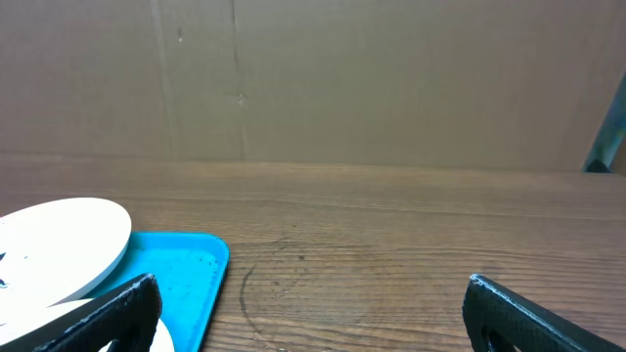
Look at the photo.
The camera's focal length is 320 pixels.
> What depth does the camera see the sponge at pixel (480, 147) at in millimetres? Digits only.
No sponge in this image.
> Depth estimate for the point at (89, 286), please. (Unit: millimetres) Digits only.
298
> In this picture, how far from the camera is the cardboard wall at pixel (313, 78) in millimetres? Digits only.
569
